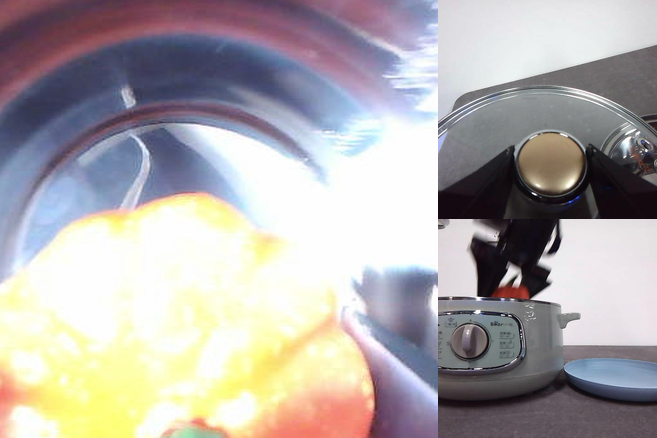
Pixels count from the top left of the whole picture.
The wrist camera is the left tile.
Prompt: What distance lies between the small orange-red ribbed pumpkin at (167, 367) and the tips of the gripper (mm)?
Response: Roughly 34 millimeters.

